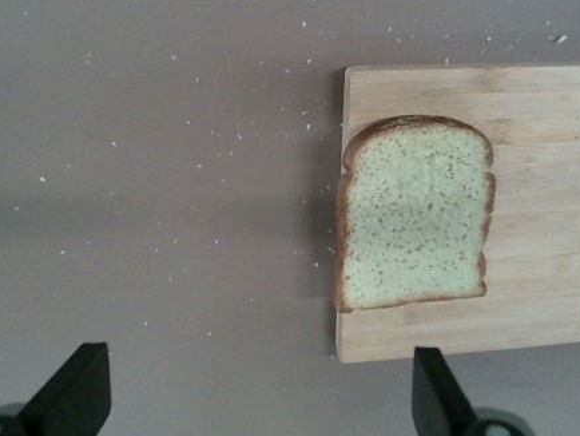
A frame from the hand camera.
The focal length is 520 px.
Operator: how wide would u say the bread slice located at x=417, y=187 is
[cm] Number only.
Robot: 10.9
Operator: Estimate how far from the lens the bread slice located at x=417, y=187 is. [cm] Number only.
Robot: 35.0
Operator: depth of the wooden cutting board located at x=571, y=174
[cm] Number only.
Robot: 37.8
